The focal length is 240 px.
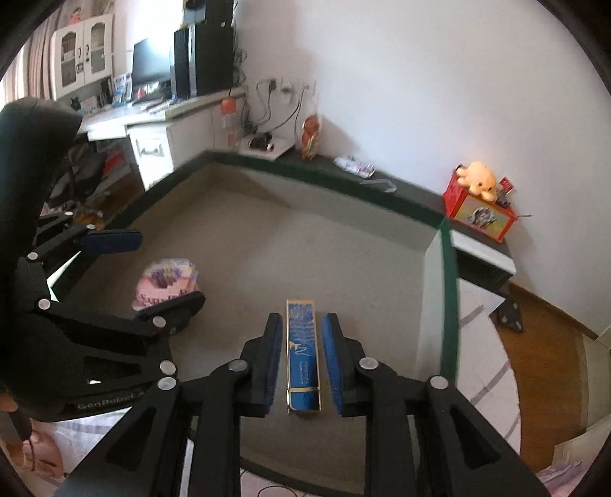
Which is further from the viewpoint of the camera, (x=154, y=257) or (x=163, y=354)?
(x=154, y=257)

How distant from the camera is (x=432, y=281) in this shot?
0.181m

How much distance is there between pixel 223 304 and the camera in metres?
0.174

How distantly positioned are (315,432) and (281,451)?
25 millimetres

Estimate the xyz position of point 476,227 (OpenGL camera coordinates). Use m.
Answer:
(0.765, 0.150, -0.805)

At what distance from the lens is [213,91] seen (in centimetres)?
80.5

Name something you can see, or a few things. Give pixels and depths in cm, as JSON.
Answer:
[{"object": "model", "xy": [166, 281], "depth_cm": 15.4}]

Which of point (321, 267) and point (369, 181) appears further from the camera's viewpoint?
point (369, 181)

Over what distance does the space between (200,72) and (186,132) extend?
0.289 metres

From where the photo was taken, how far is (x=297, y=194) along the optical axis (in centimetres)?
24.3

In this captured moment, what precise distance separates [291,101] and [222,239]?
1.033m

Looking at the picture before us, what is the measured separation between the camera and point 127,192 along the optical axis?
4.912 ft

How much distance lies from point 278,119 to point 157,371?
3.966 feet

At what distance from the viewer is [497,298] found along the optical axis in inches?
30.63

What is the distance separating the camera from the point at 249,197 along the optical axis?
264 mm

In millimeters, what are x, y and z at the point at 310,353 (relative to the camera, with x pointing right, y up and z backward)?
(6, -57, -139)

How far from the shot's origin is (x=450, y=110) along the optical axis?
0.691m

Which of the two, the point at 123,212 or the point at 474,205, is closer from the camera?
the point at 123,212
